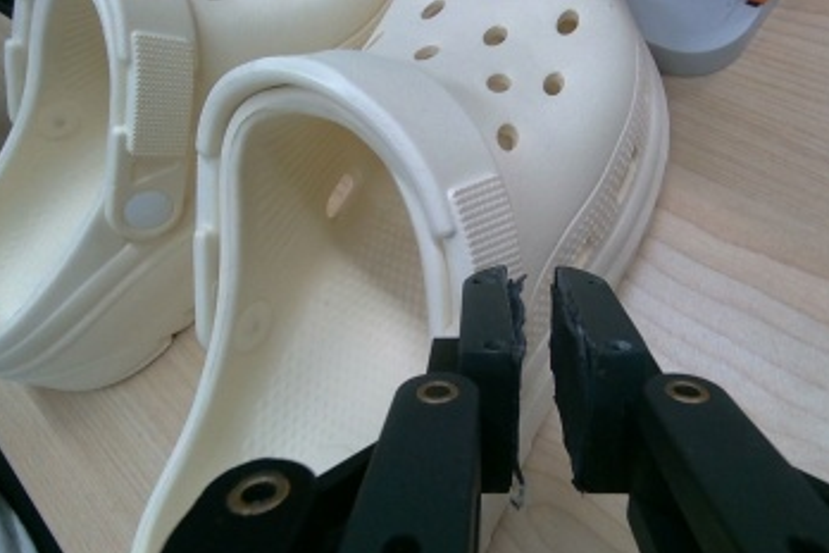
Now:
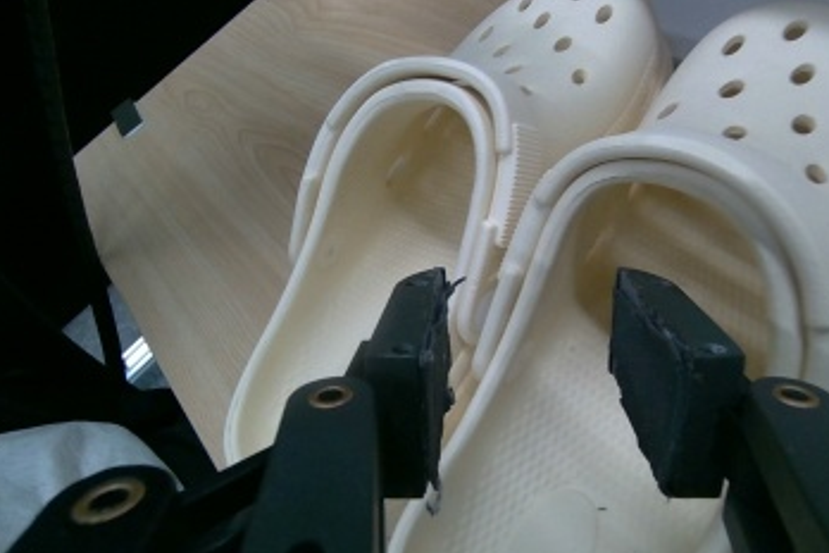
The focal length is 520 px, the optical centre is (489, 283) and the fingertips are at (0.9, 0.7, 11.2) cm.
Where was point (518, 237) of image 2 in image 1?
[202, 194]
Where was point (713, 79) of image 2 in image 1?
[420, 2]
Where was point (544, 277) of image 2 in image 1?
[237, 232]
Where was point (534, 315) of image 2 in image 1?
[245, 274]
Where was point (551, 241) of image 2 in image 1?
[229, 192]
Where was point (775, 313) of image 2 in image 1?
[416, 230]
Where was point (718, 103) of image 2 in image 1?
[419, 26]
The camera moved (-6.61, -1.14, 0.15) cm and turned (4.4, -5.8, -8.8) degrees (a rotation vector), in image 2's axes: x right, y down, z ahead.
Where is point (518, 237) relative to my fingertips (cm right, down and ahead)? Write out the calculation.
In image 1: (202, 194)
Lens distortion: small
With the camera's turn undone = (202, 194) rotated by (-4.4, 5.8, 8.8) degrees = (283, 201)
Disparity in x = 283 - 518 = -235 px
Pixels from centre = 283 - 489 = -206 px
Depth = (focal length · move right - pixels from centre · move ahead) / disparity = (520 · (-6.61) - (-206) · 0.15) / (-235) = (-3437.2 - (-30.9)) / (-235) = -3406.3 / (-235) = 14.5 cm
Right of the camera = (x - centre x) · depth / focal length = (518 - 489) · 14.5 / 520 = 0.8 cm
Down from the camera = (y - centre y) · depth / focal length = (237 - 283) · 14.5 / 520 = -1.3 cm
From the fingertips = (right, down, depth) - fingertips = (0.8, -1.3, 14.5) - (0.9, 0.7, 11.2) = (-0.1, -2.0, 3.3) cm
Between the fingers? no
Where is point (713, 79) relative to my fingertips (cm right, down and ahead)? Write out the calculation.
In image 1: (420, 2)
Lens distortion: small
With the camera's turn undone = (420, 2) rotated by (-4.4, 5.8, 8.8) degrees = (513, 50)
Disparity in x = 513 - 713 = -200 px
Pixels from centre = 513 - 489 = 24 px
Depth = (focal length · move right - pixels from centre · move ahead) / disparity = (520 · (-6.61) - 24 · 0.15) / (-200) = (-3437.2 - 3.6) / (-200) = -3440.8 / (-200) = 17.2 cm
Right of the camera = (x - centre x) · depth / focal length = (713 - 489) · 17.2 / 520 = 7.4 cm
Down from the camera = (y - centre y) · depth / focal length = (79 - 283) · 17.2 / 520 = -6.7 cm
From the fingertips = (right, down, depth) - fingertips = (7.4, -6.7, 17.2) - (0.9, 0.7, 11.2) = (6.5, -7.4, 6.0) cm
Between the fingers? no
